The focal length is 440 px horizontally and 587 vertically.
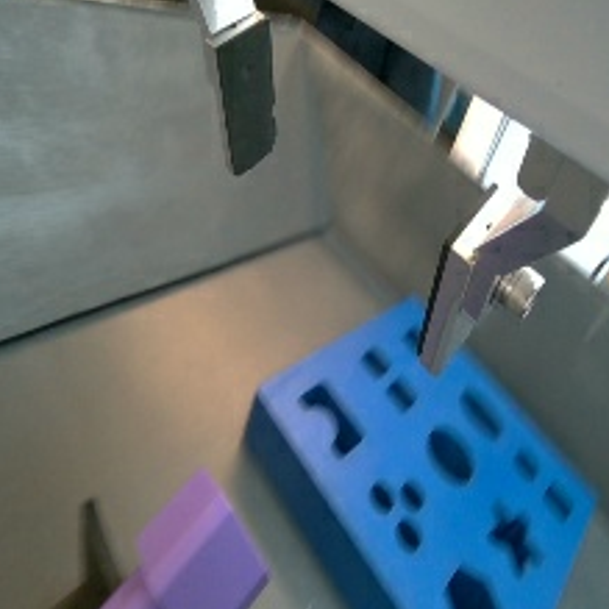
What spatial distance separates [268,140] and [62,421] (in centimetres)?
25.4

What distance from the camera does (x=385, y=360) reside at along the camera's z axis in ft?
1.34

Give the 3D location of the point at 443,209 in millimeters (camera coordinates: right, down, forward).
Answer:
(169, -86, 523)

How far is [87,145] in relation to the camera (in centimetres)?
39.6

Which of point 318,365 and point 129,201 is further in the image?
point 129,201

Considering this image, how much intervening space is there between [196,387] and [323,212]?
0.987ft

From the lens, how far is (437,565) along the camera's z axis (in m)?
0.29

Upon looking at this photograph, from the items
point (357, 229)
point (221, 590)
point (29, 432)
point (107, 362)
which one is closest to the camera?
point (221, 590)

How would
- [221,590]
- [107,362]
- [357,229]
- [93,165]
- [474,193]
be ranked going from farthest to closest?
[357,229], [474,193], [93,165], [107,362], [221,590]

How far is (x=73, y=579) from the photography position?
265 millimetres

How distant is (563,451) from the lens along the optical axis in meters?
0.46

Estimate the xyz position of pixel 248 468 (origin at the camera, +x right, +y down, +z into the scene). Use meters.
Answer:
(-0.045, 0.100, 0.351)

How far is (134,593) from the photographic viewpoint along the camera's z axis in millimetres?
182

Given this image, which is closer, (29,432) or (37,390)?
(29,432)

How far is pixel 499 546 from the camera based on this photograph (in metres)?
0.32

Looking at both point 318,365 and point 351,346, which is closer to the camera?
point 318,365

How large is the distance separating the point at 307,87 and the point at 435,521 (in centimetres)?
45.9

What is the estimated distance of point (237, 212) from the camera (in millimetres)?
505

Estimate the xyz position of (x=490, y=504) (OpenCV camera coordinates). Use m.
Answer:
(0.151, 0.122, 0.343)

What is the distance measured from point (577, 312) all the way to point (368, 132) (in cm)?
29.6

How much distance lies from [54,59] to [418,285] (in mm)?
424

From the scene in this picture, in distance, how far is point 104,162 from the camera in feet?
1.33

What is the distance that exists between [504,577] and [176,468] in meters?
0.25
